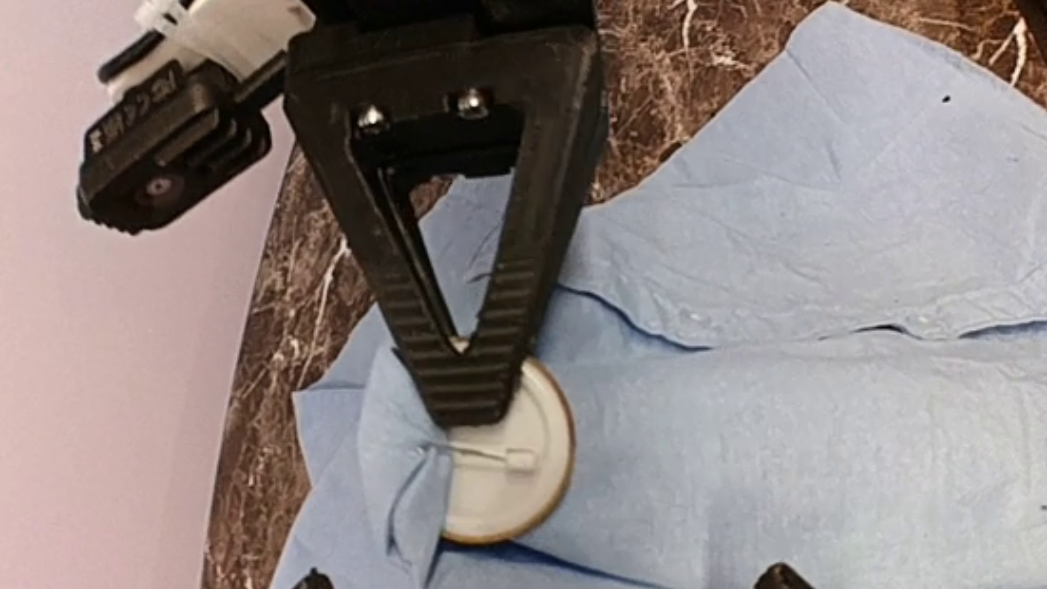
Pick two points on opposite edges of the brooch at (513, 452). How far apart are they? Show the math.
Real span ≈ 2.5 cm
Edge pixels: (448, 448), (572, 456)
Span in the image = sqrt((572 - 448)^2 + (456 - 448)^2) = 124 px
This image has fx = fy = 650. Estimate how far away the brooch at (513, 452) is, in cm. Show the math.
Depth = focal length * real span / span in the image = 650 * 2.5 / 124 = 13.1 cm
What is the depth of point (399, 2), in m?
0.117
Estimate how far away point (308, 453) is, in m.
0.457
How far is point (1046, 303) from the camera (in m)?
0.228
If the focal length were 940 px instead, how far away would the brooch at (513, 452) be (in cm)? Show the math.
Depth = focal length * real span / span in the image = 940 * 2.5 / 124 = 19.0 cm
